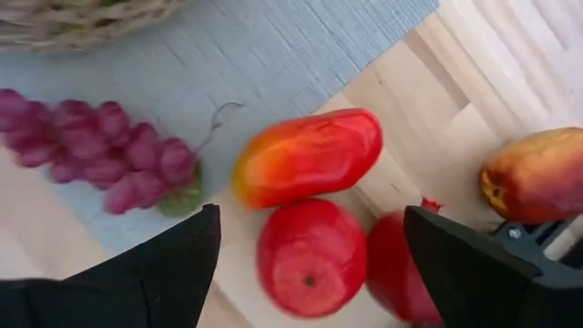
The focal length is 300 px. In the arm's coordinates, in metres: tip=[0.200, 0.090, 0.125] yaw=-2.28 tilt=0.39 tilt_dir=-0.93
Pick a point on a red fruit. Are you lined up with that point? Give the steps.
Red fruit: pixel (312, 240)
Spot straight below the gripper: (293, 196)
Gap right in the picture ≈ 0.011 m
Gap up in the picture ≈ -0.026 m
Picture right, in the arm's axes = (cos(yaw), sin(yaw)) = (cos(-2.28), sin(-2.28)) = (-0.651, -0.759)
Picture up, in the arm's axes = (-sin(yaw), cos(yaw)) = (0.759, -0.651)
Move = gap right · picture right + gap up · picture up = 0.011 · (-0.651, -0.759) + (-0.026) · (0.759, -0.651) = (-0.027, 0.009) m
Target = tip + move = (0.200, 0.090) + (-0.027, 0.009) = (0.173, 0.099) m
Length of the move = √((-0.027)² + 0.009²) = 0.028 m
Lined up (within 0.02 m)? 0.028 ≥ 0.02, so no
